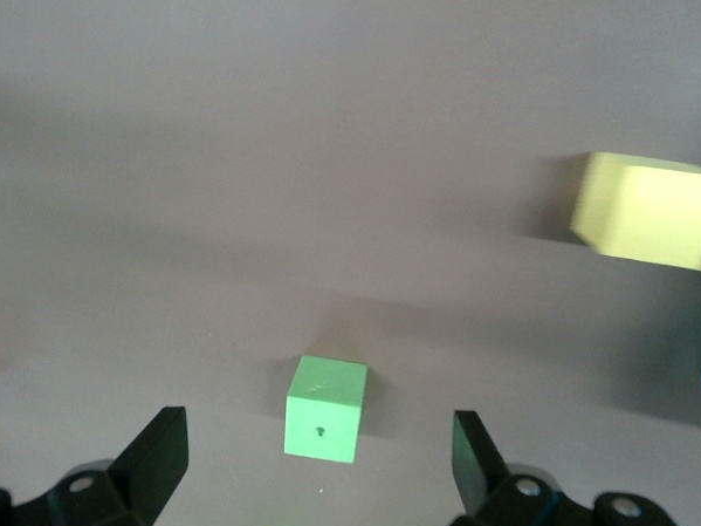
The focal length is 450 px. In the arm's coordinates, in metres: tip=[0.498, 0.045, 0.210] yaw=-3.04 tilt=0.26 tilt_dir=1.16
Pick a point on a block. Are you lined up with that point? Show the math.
Block: at (325, 393)
Going straight down, the gripper lands at: (372, 237)
Offset right in the picture ≈ -0.033 m
Offset up in the picture ≈ -0.121 m
Picture right, in the arm's axes = (cos(yaw), sin(yaw)) = (cos(-3.04), sin(-3.04)) = (-0.995, -0.101)
Picture up, in the arm's axes = (-sin(yaw), cos(yaw)) = (0.101, -0.995)
Move = offset right * picture right + offset up * picture up = -0.033 * (-0.995, -0.101) + (-0.121) * (0.101, -0.995) = (0.021, 0.124) m
New position = tip + move = (0.498, 0.045) + (0.021, 0.124) = (0.519, 0.169) m
Distance to move = sqrt(0.021^2 + 0.124^2) = 0.126 m
Lined up (within 0.02 m)? 0.126 >= 0.02, so no
